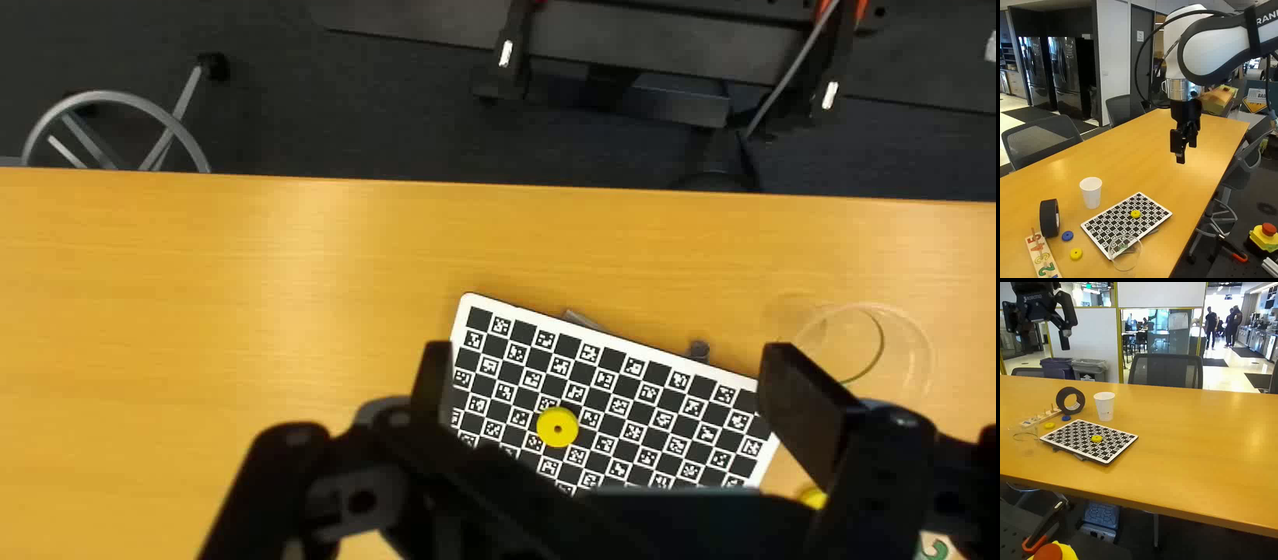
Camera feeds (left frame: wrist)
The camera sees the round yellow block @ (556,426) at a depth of 20.1 in.
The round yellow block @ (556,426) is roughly 1.5 in across.
